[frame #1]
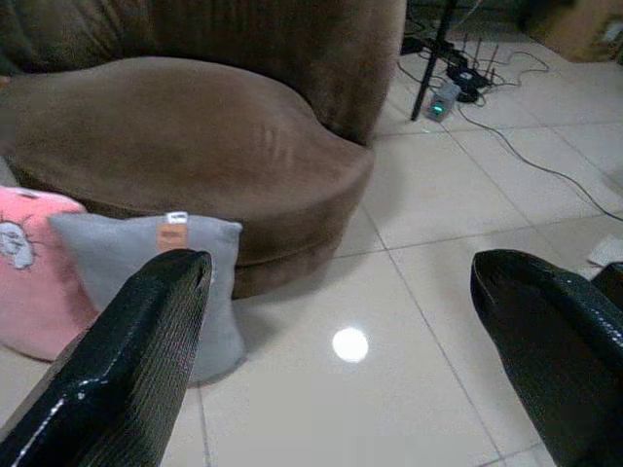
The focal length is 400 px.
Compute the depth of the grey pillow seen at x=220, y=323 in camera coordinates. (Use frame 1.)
0.720 meters

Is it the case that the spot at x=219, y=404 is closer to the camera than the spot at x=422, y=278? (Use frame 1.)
yes

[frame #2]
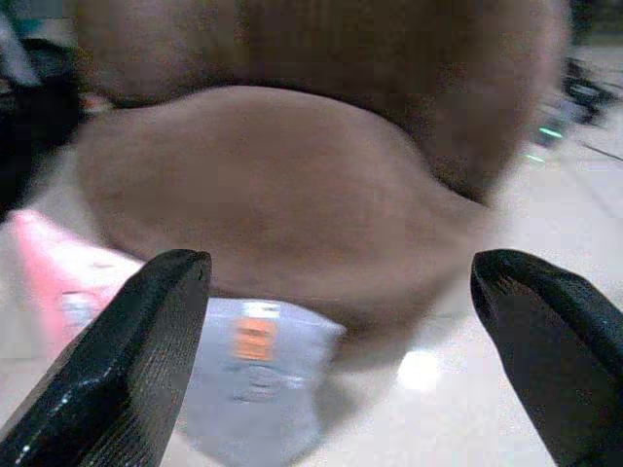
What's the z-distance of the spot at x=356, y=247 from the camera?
0.574 meters

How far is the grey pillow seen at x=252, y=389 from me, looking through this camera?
0.492 meters

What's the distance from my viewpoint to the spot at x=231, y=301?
0.516 meters

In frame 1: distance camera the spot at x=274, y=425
0.775 meters

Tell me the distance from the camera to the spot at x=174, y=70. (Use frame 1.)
0.905 meters

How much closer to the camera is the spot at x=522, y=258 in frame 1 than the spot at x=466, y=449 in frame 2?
0.649 meters

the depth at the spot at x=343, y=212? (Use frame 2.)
0.601 meters

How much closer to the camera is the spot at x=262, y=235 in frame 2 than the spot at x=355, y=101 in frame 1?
0.210 meters

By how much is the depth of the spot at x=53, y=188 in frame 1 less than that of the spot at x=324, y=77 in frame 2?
0.186 meters

